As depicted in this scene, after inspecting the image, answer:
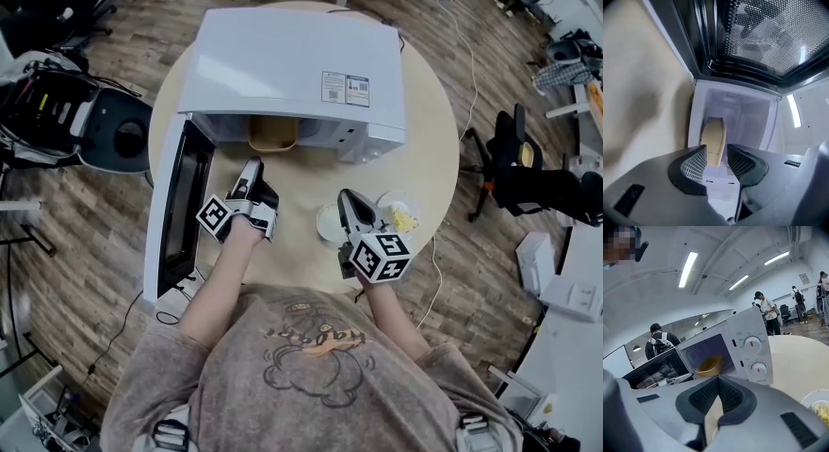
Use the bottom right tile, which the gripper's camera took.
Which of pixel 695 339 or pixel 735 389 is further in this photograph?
pixel 695 339

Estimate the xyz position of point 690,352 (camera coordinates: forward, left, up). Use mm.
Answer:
(411, 160, -83)

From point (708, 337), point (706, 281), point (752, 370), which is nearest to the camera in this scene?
point (752, 370)

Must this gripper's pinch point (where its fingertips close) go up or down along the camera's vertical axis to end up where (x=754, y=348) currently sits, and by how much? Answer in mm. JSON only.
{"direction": "up", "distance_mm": 36}

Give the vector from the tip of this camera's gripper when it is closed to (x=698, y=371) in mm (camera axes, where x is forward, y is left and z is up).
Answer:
(172, 79, -90)

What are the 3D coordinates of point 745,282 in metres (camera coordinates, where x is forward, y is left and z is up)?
(3.021, -1.659, 3.324)

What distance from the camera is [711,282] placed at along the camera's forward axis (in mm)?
2756

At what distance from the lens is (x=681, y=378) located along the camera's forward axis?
213 millimetres

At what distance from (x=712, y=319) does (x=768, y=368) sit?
5.13m

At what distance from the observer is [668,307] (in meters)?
2.37

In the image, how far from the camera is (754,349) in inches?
5.16

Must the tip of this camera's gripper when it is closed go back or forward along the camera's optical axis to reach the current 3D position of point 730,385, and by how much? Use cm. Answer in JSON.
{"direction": "back", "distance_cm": 3.3}

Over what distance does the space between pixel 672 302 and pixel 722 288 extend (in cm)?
285.6

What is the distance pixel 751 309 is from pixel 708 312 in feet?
12.13

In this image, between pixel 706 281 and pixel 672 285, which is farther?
pixel 706 281

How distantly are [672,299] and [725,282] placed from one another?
277.2 centimetres

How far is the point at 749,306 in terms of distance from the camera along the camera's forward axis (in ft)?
12.04

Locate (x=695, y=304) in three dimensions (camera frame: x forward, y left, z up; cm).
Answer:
(309.5, 103.7, 173.9)

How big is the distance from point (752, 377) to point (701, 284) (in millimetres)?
3545

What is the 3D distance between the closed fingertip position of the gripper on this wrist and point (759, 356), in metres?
0.11

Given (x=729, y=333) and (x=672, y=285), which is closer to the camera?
(x=729, y=333)

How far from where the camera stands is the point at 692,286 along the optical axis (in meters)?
2.58

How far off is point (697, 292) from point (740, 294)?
2.71 m

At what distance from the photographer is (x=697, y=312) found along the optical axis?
314.3cm

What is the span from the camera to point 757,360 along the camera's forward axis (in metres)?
0.14

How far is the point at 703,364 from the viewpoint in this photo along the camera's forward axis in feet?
1.08

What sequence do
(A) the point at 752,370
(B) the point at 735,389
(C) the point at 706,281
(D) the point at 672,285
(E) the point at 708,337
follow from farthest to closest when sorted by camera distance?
(C) the point at 706,281 > (D) the point at 672,285 > (E) the point at 708,337 > (A) the point at 752,370 > (B) the point at 735,389
